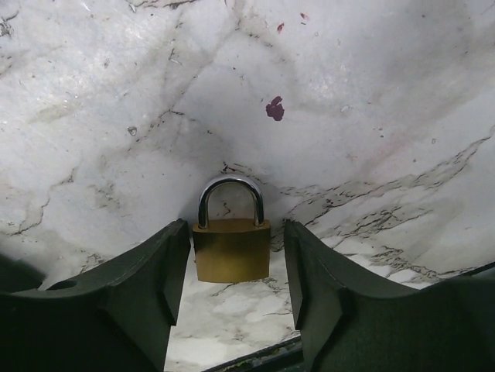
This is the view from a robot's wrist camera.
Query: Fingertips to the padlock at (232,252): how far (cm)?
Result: approx. 1.2 centimeters
